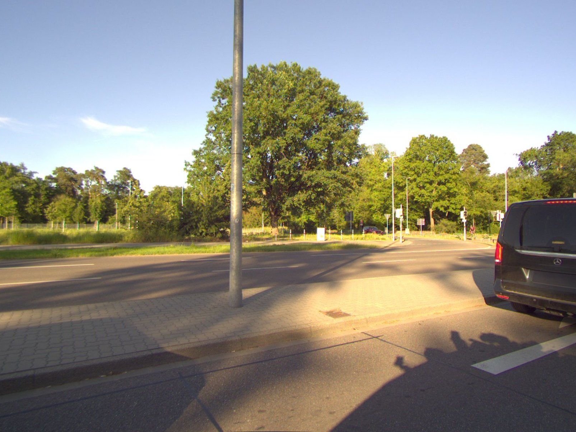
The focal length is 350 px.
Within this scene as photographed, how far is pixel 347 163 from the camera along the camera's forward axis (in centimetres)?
4175

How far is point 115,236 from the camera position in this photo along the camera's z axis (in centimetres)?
2305

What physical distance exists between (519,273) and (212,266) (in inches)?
308

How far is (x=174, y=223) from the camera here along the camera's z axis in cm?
2591

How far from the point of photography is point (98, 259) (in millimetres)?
12195

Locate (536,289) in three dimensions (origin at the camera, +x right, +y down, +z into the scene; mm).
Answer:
(3559, 1018, 5248)

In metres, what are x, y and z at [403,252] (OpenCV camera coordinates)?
(5.47, 1.68, 17.12)

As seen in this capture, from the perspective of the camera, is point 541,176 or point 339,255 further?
point 541,176

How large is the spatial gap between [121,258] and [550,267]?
12578mm

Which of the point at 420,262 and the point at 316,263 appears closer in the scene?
the point at 316,263

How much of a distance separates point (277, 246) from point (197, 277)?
37.8 feet

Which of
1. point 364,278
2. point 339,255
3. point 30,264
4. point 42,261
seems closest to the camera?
point 364,278

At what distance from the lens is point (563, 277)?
503cm

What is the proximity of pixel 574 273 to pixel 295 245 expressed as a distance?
16.2 m

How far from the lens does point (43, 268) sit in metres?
9.78

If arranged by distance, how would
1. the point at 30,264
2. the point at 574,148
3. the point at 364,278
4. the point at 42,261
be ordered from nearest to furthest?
the point at 364,278 → the point at 30,264 → the point at 42,261 → the point at 574,148

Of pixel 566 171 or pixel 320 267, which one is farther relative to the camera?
pixel 566 171

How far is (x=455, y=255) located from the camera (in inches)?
621

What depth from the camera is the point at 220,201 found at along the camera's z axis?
95.9 ft

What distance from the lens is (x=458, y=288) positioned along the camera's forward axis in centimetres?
738

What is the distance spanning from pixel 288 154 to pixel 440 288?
33.5 metres

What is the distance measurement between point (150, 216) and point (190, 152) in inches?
885

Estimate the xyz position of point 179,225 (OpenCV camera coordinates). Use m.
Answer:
(-8.15, 0.65, 26.15)
